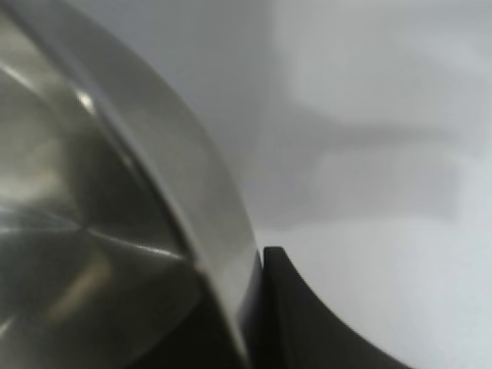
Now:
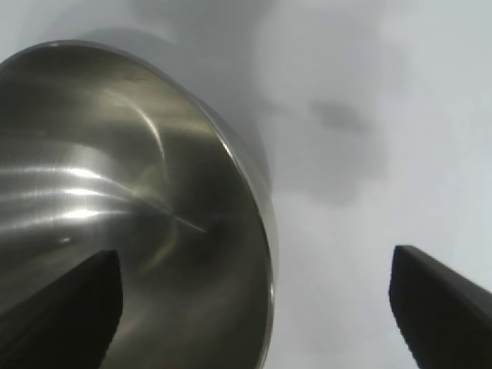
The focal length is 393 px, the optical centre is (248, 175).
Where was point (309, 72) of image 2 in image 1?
[370, 29]
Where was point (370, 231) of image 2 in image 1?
[432, 269]
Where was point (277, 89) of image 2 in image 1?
[319, 51]
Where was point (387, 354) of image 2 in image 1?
out of view
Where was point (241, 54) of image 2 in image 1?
out of view
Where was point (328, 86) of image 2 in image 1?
[398, 53]
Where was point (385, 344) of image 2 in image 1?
out of view
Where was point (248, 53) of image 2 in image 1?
out of view
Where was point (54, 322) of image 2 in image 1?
on the gripper
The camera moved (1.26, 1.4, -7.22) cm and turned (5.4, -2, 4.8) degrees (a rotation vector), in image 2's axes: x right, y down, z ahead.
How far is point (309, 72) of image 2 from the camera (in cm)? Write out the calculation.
In image 1: (370, 29)
Lens distortion: small
Corrected for the turn = (370, 29) rotated by (-5.4, 2, -4.8) degrees = (370, 59)
Parallax in x = 370 − 309 = 61 px
Pixels from centre = 370 − 248 = 122 px
Depth = (focal length × move right − pixels from centre × move ahead) / parallax = (393 × 1.26 − 122 × (-7.22)) / 61 = (495.18 − (-880.84)) / 61 = 1376.02 / 61 = 22.6 cm
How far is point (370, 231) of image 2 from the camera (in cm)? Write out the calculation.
In image 1: (432, 269)
Lens distortion: small
Corrected for the turn = (432, 269) rotated by (-5.4, 2, -4.8) degrees = (463, 294)
Parallax in x = 463 − 370 = 93 px
Pixels from centre = 463 − 248 = 215 px
Depth = (focal length × move right − pixels from centre × move ahead) / parallax = (393 × 1.26 − 215 × (-7.22)) / 93 = (495.18 − (-1552.3)) / 93 = 2047.48 / 93 = 22.0 cm
